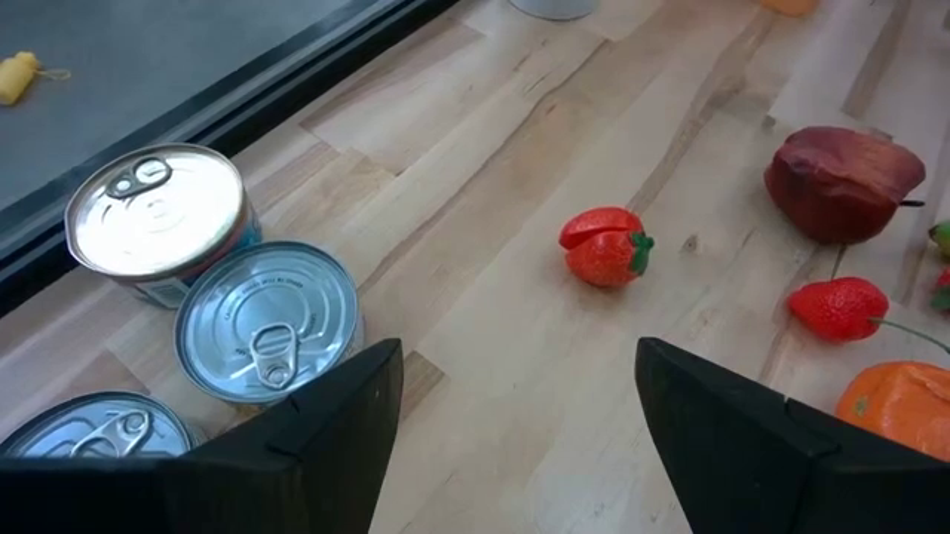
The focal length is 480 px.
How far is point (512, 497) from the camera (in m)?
0.227
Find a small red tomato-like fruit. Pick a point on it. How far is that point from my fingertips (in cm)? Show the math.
Where the fingertips would meet: pixel (523, 355), depth ~ 11.0 cm
Small red tomato-like fruit: pixel (601, 220), depth ~ 26.5 cm
Ahead = object depth - fingertip depth = 26.5 - 11.0 = 15.5 cm
Right of the fingertips ~ 5.8 cm
Down from the fingertips ~ -4.7 cm
Distance = sqrt(ahead**2 + right**2 + down**2) = sqrt(15.5**2 + 5.8**2 + (-4.7)**2) = 17.2 cm
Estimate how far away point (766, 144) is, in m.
0.358
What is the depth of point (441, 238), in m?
0.298
